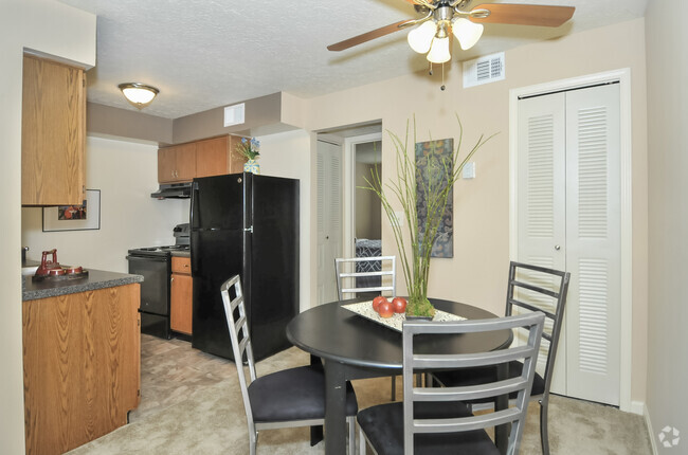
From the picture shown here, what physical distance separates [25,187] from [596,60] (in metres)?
3.52

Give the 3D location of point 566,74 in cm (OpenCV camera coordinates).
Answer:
(151, -104, 254)

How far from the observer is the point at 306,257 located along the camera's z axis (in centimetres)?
394

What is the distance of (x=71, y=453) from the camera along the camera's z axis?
201cm

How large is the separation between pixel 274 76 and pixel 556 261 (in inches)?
105

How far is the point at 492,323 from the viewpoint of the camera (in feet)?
3.41

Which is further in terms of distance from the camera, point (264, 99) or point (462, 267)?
point (264, 99)

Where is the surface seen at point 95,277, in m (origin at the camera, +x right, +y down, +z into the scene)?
(-1.58, 0.32, 2.38)

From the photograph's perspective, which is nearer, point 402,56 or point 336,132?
point 402,56

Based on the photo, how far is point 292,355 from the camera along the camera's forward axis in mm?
3465

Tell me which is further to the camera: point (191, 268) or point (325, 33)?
point (191, 268)

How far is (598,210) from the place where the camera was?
2465 mm

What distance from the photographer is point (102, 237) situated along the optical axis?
4.24 m

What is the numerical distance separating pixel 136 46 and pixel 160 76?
581 mm

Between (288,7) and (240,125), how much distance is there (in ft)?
6.19

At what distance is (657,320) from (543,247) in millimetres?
812

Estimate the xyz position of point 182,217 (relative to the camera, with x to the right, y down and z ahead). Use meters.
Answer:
(-2.16, -0.13, 5.00)

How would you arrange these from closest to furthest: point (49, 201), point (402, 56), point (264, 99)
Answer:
point (49, 201), point (402, 56), point (264, 99)

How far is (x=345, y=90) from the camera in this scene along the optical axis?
11.8 feet

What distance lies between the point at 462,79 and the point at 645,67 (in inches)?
45.0

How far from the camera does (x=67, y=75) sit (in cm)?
220

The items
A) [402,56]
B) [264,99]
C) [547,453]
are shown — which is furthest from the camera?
[264,99]

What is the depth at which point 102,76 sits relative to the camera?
3.16 metres
